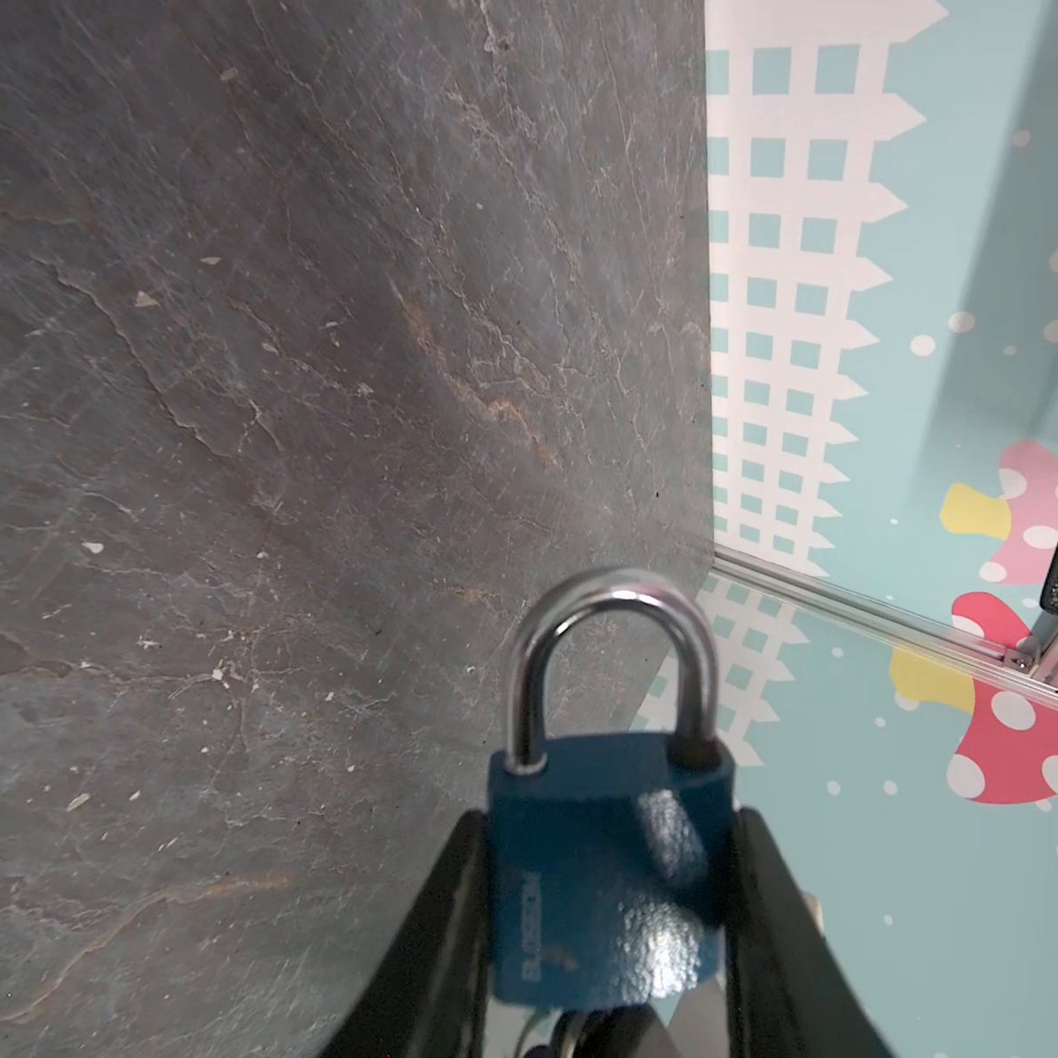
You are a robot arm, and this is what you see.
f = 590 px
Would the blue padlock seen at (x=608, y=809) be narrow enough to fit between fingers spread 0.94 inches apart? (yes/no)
No
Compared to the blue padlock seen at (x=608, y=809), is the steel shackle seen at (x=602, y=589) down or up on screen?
Up
